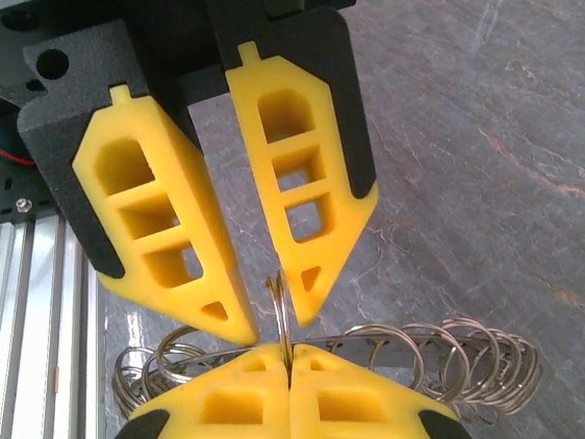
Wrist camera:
How far does pixel (529, 14) lie from the point of view of this shot (mm)? Format: JSON
=> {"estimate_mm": 528}
distance from camera to pixel (158, 50) (mm)? Format: JSON
=> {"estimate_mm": 100}
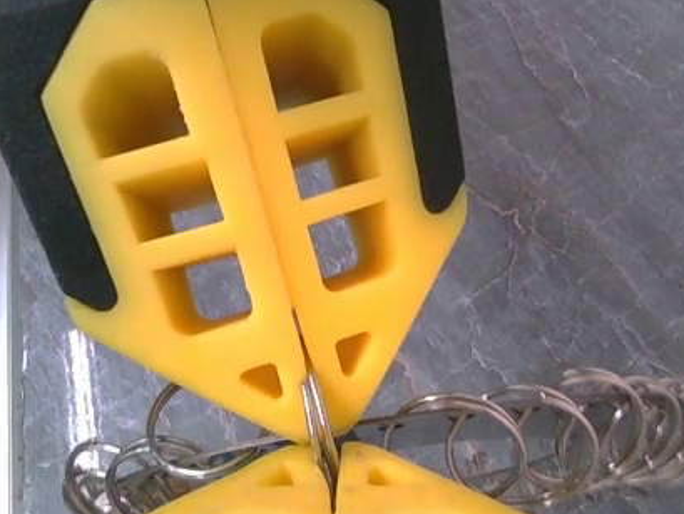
How far does pixel (25, 67) lie from the point of view of this shot (mm)? Format: JSON
=> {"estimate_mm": 71}
distance from camera to pixel (199, 54) (mm)? Format: JSON
=> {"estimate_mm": 73}
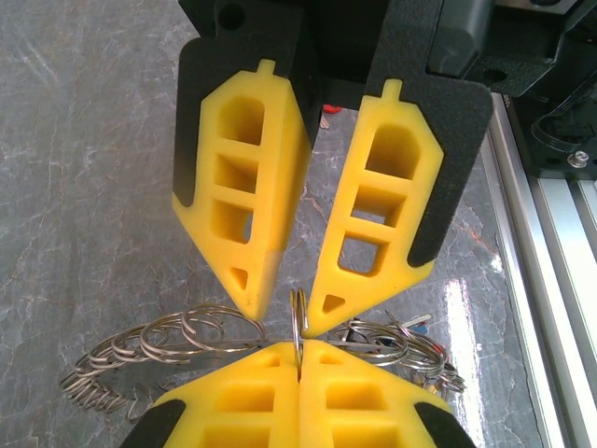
How far does pixel (354, 404) lie from the point of view of this shot (mm)? Format: JSON
=> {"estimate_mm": 74}
distance from camera to pixel (140, 107) (mm)? Format: JSON
=> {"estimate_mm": 346}
